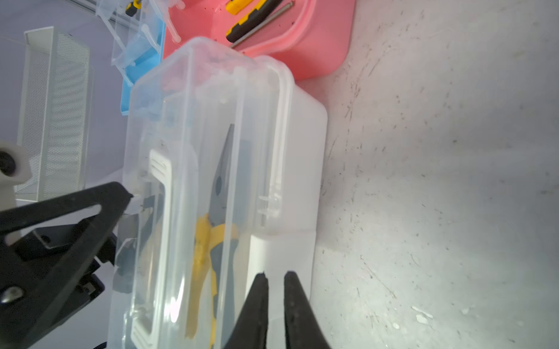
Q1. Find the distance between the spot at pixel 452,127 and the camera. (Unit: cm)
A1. Roughly 13.7cm.

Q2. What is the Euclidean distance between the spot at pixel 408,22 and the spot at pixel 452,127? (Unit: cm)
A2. The distance is about 8.5cm.

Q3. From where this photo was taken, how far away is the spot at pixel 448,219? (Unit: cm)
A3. I'd say 13.6cm.

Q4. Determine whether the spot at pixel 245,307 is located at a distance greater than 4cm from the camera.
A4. yes

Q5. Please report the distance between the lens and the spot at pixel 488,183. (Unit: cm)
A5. It's about 12.5cm away.

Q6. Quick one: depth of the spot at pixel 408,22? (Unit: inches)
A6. 6.2in.

